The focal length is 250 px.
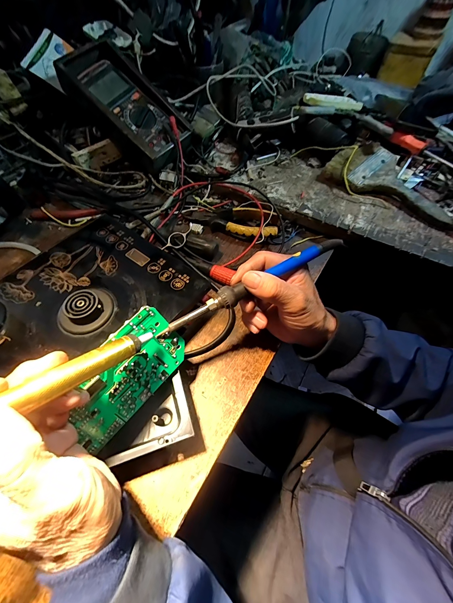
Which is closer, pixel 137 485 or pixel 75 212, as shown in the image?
pixel 137 485

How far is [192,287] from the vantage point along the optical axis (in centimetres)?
29.9

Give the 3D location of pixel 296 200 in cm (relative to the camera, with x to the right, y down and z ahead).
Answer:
(11.5, -16.6, 41.3)

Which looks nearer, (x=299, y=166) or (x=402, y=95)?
(x=299, y=166)

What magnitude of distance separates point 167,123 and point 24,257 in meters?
0.320

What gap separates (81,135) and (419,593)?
71.9cm

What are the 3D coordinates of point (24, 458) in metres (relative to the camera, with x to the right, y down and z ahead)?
(-0.099, 0.077, 0.123)

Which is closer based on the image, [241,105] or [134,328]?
[134,328]

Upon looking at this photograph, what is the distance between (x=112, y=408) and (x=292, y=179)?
436 mm

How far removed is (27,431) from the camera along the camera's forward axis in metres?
0.132

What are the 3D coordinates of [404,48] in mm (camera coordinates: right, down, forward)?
(399, -568, 565)

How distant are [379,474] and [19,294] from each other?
18.20 inches

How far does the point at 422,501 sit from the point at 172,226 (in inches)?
17.82

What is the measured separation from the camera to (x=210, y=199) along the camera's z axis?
44.0 cm

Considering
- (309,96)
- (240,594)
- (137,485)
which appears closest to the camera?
(137,485)

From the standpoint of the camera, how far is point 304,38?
73.0 centimetres

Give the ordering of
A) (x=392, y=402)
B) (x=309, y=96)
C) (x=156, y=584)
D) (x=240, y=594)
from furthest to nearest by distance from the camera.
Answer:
(x=309, y=96), (x=240, y=594), (x=392, y=402), (x=156, y=584)

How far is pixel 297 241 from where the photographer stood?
0.405m

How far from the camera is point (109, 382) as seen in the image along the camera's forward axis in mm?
225

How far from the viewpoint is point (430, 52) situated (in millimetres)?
540

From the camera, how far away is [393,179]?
40.3 cm

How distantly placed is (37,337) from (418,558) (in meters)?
0.396

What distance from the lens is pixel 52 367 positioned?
17.2 cm
